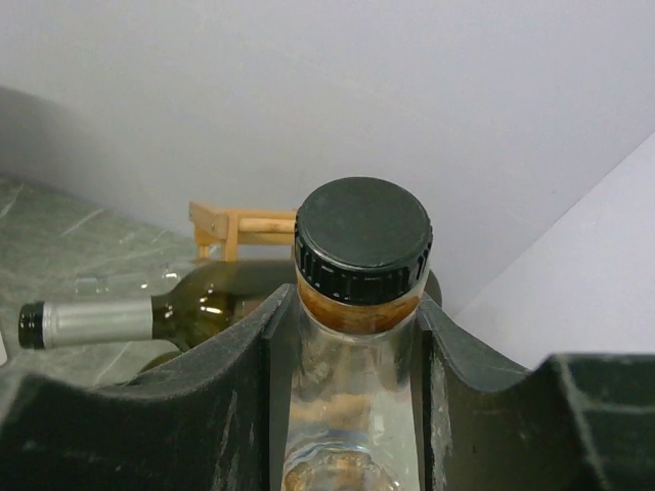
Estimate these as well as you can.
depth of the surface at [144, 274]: 0.571 m
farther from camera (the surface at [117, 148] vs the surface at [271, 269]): the surface at [117, 148]
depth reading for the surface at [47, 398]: 0.039 m
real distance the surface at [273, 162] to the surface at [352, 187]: 0.440 m
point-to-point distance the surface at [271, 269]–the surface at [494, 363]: 0.253 m
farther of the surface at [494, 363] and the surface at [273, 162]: the surface at [273, 162]
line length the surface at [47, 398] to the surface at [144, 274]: 0.569 m
